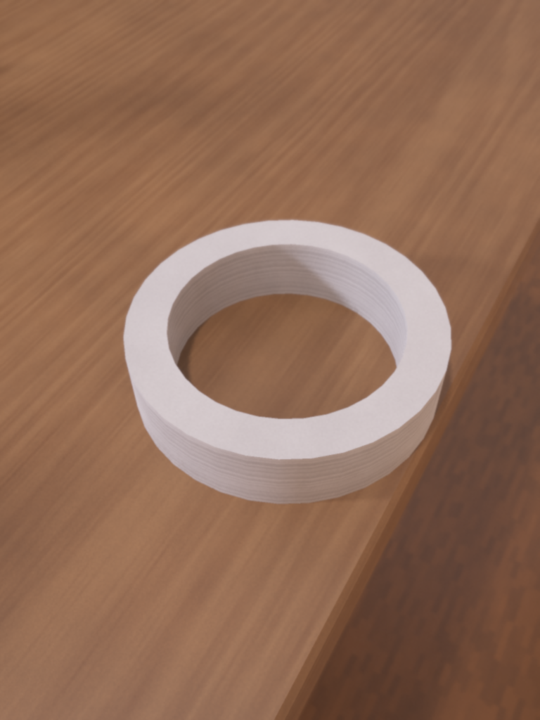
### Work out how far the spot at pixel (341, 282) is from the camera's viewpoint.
25.8 centimeters

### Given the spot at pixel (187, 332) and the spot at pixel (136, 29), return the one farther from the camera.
the spot at pixel (136, 29)

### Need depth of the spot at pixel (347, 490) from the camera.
21.2 centimeters

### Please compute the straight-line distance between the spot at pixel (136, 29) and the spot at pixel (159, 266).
23.7 centimeters

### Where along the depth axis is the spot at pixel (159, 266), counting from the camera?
24.5 centimeters

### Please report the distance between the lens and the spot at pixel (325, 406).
23.5 centimeters

